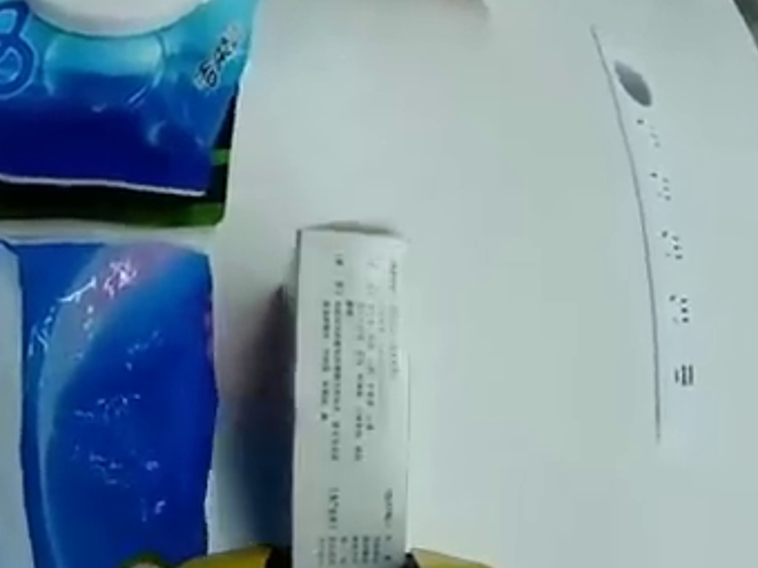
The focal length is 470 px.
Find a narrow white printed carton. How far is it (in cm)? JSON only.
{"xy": [346, 426], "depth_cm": 10.0}
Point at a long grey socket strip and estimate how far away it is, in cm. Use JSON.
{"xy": [667, 239], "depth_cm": 25.4}
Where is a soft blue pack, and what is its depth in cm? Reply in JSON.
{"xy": [54, 437], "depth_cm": 8.8}
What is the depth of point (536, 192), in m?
0.215
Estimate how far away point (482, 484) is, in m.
0.188
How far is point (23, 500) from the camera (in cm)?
8.2
